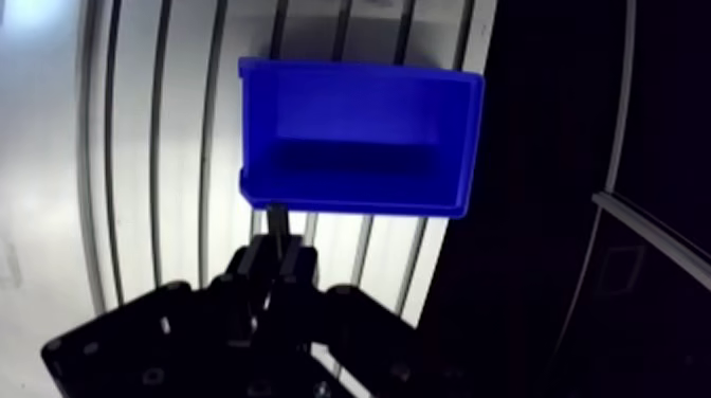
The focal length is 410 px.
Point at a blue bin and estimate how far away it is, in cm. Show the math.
Pixel: (361, 130)
Edge pixels: (243, 132), (477, 144)
Apparent size = sqrt((477 - 243)**2 + (144 - 132)**2) = 234 px
Physical size ~ 17.0 cm
Distance from the camera = focal length * physical size / apparent size = 410 * 17.0 / 234 = 29.8 cm
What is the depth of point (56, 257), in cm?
34.9
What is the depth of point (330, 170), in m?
0.331
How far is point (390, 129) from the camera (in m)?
0.332
